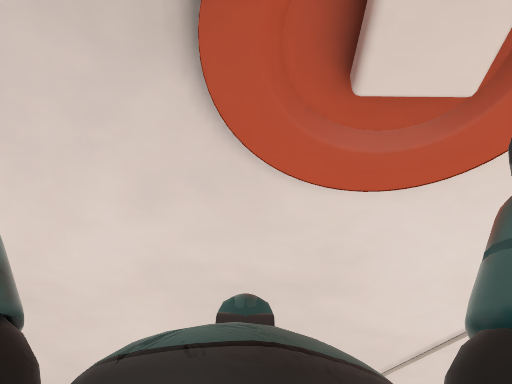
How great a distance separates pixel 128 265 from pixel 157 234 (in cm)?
8.0

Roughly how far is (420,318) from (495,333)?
0.69 metres

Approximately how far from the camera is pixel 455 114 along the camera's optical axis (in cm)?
41.1

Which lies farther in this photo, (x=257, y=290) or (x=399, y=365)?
(x=399, y=365)

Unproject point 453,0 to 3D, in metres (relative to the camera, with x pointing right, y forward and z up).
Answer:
(0.127, 0.298, 0.123)

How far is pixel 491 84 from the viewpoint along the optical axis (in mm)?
389

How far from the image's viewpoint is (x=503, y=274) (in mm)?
64

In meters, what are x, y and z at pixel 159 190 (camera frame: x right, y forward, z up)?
(-0.103, 0.495, 0.002)

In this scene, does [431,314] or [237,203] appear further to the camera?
[431,314]

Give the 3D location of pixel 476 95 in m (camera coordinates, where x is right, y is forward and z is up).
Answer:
(0.189, 0.398, 0.083)

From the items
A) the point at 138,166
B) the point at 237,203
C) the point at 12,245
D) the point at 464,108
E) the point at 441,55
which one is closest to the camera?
the point at 441,55

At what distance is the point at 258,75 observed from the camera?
372mm

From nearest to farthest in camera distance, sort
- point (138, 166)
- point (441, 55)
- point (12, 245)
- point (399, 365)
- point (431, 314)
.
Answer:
point (441, 55)
point (138, 166)
point (12, 245)
point (431, 314)
point (399, 365)

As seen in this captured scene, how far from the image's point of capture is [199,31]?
13.41 inches

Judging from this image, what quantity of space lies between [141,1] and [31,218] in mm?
303

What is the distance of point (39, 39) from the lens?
36.9 centimetres

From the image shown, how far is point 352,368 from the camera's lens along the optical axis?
3.6 cm

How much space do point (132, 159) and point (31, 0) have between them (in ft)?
0.55

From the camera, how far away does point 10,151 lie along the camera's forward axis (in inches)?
17.92

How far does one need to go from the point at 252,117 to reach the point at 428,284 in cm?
37.8

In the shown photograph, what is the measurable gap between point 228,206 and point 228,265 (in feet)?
0.37

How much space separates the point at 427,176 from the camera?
44.9 centimetres

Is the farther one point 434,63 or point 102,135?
point 102,135
